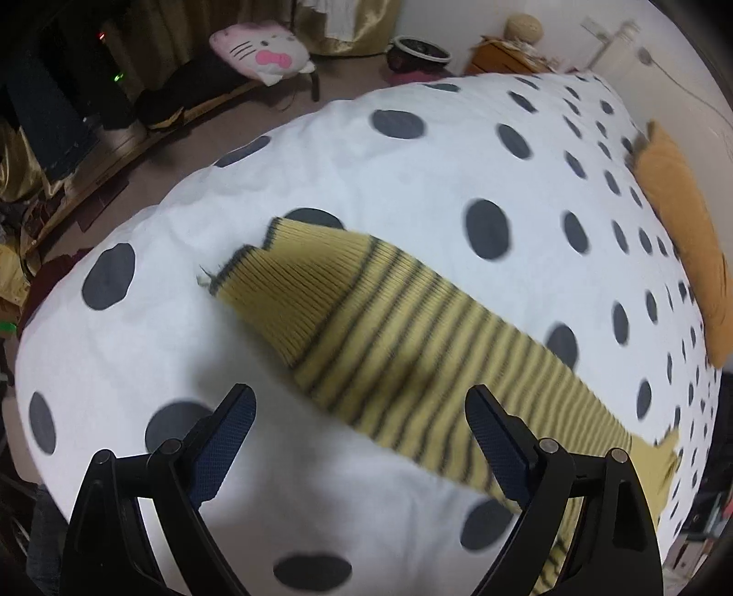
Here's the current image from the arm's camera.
Q1. what depth is the point at (544, 245) at
I need it in millimetres.
A1. 277 mm.

Q2. Can you tell how far the point at (504, 138) is from the camera? I need it in millimetres.
A2. 321 mm.

Q3. Which object, the point at (519, 361) or the point at (298, 496), has more distance to the camera?
A3. The point at (519, 361).

Q4. The point at (170, 162) farther than the point at (356, 249) by? I need it in millimetres.
A4. 651 mm.

Q5. From this vantage point, how far off is the point at (253, 498)? I need it in millimetres.
A5. 180 mm.

Q6. I'm wondering how far the point at (519, 361) is from the point at (253, 498). I need it in millimetres.
A6. 260 mm.

